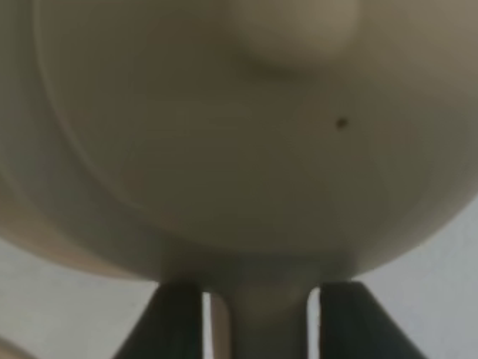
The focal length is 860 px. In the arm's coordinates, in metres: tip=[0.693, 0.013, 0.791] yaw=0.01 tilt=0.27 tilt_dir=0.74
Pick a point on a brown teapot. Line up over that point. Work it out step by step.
Brown teapot: pixel (290, 3)
Spot straight below the gripper: (205, 183)
Gap right in the picture ~ 0.001 m
Gap up in the picture ~ 0.044 m
Picture right, in the arm's axes = (cos(yaw), sin(yaw)) = (cos(0.01), sin(0.01)) = (1.000, 0.010)
Picture up, in the arm's axes = (-sin(yaw), cos(yaw)) = (-0.010, 1.000)
Move = gap right * picture right + gap up * picture up = 0.001 * (1.000, 0.010) + 0.044 * (-0.010, 1.000) = (0.001, 0.044) m
Target = tip + move = (0.693, 0.013) + (0.001, 0.044) = (0.694, 0.057) m
Distance to move = sqrt(0.001**2 + 0.044**2) = 0.044 m
Lined up to begin with (within 0.02 m)? 0.044 >= 0.02, so no
